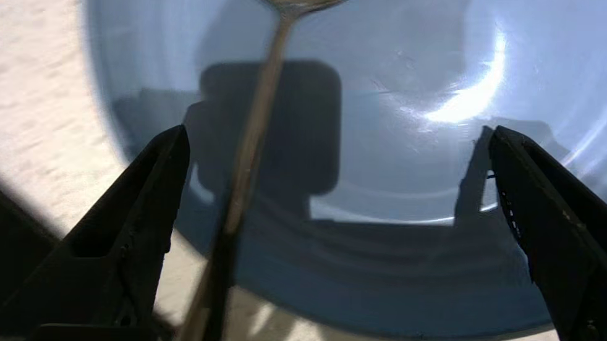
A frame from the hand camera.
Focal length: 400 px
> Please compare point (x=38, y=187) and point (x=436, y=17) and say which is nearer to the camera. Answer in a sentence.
Point (x=436, y=17) is closer.
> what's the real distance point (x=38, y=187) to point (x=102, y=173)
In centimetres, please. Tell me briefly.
Around 2.9 centimetres, point to point.
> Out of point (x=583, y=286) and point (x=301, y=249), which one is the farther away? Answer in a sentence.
Point (x=301, y=249) sits farther back.
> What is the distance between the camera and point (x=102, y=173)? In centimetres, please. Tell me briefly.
About 15.9 centimetres from the camera.
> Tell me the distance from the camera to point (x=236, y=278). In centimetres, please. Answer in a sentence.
It's roughly 12.7 centimetres from the lens.
